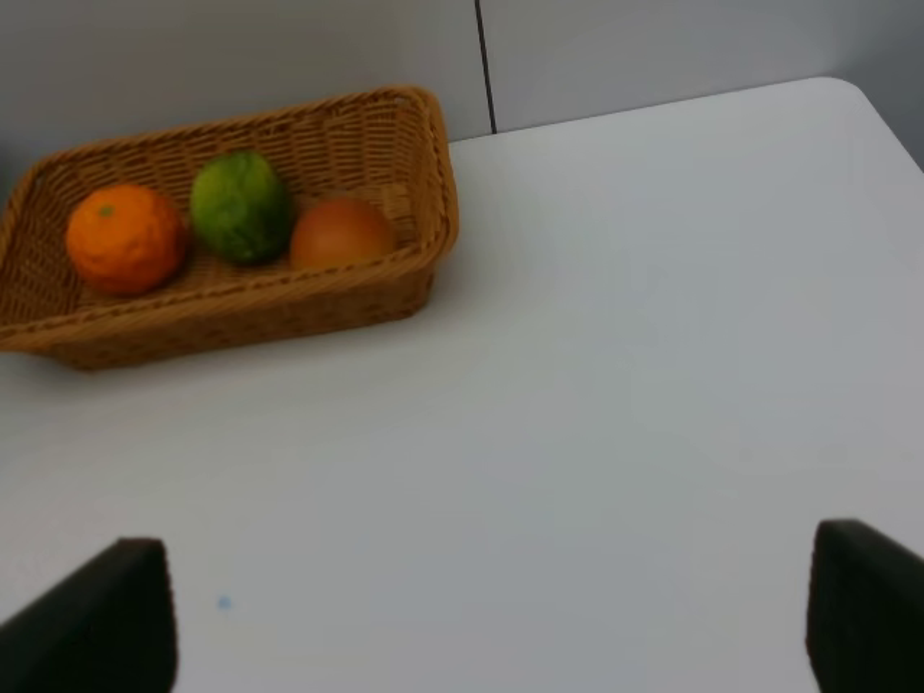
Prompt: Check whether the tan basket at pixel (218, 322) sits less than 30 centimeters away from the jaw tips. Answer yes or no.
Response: no

